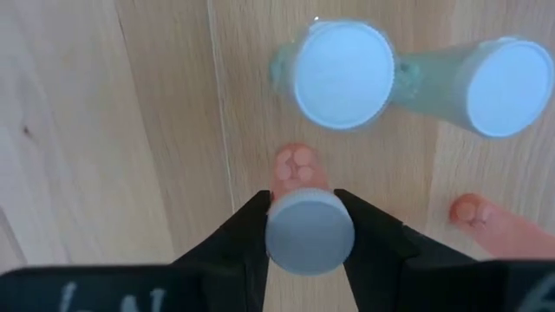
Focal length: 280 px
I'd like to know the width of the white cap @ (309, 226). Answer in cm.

2.4 centimetres

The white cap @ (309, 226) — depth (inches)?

2.9 inches

